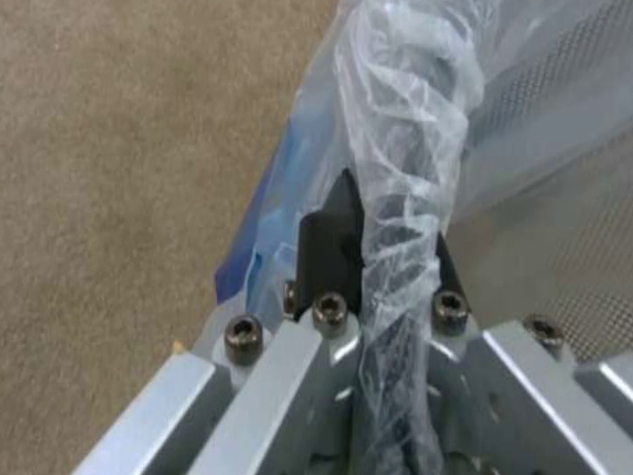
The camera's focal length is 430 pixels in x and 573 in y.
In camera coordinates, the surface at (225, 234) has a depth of 17in.
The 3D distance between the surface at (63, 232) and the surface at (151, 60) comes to 7in.
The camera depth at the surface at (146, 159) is 17in.
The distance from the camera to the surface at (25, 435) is 14in.
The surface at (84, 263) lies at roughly 16in from the camera.
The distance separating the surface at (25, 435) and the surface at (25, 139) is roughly 9in.
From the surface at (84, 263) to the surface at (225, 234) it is 5in.
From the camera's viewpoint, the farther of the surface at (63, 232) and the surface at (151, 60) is the surface at (151, 60).
